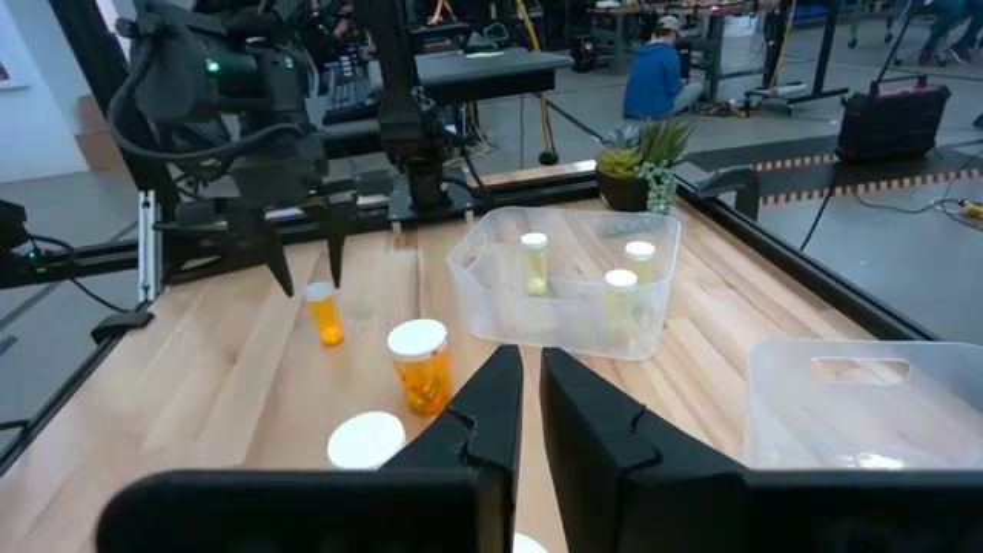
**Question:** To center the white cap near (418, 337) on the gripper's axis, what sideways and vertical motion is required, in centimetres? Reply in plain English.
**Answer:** In the end effector's frame, pointing the fingers straight at the white cap near (418, 337) calls for a shift of 6.2 cm left and 11.5 cm down.

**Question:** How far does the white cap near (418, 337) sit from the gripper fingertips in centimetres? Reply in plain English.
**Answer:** The fingertips are 27.0 cm from the white cap near (418, 337).

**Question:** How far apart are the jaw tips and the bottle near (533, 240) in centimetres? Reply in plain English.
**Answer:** Approximately 39.7 cm.

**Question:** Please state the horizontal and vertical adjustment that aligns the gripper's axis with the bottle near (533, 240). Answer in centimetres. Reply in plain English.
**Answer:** The sideways and vertical offset from the gripper's axis to the bottle near (533, 240) is 3.5 cm right and 8.3 cm down.

